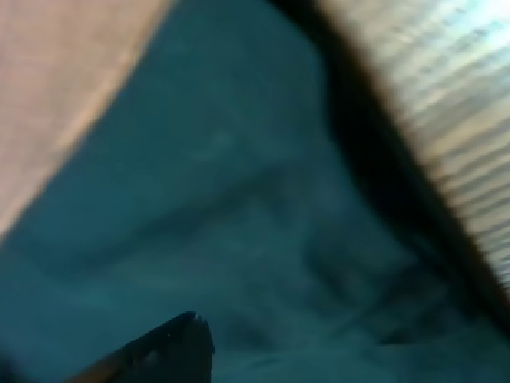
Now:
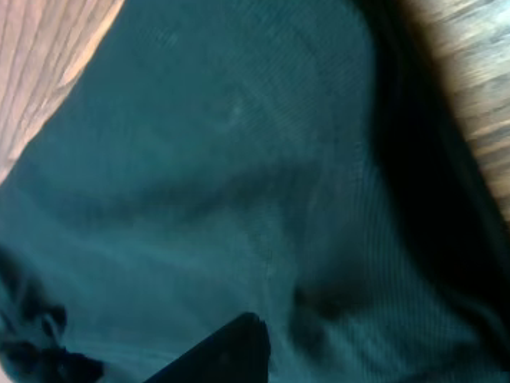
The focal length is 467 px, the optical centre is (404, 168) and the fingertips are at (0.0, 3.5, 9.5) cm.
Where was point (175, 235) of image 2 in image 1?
[165, 265]
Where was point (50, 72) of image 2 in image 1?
[45, 141]
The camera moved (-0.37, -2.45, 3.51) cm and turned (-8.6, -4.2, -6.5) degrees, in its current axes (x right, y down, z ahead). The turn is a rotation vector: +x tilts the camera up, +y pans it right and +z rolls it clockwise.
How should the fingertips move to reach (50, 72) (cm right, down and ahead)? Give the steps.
Same point in image 1: (45, 141)
Lens distortion: small
Without the rotation = (45, 141) rotated by (8.6, 4.2, 6.5) degrees = (97, 35)
Disparity in x = 97 - 50 = 47 px
Pixels from centre = 97 - 404 = -307 px
Depth = (focal length × move right - pixels from centre × move ahead) / disparity = (467 × (-0.37) - (-307) × 3.51) / 47 = (-172.79 - (-1077.57)) / 47 = 904.78 / 47 = 19.3 cm
Right of the camera ≈ -14.8 cm
Down from the camera ≈ -4.0 cm
From the fingertips = (right, down, depth) - fingertips = (-14.8, -4.0, 19.3) - (0.0, 3.5, 9.5) = (-14.8, -7.5, 9.8) cm
Would the fingertips close on that exact spot? no
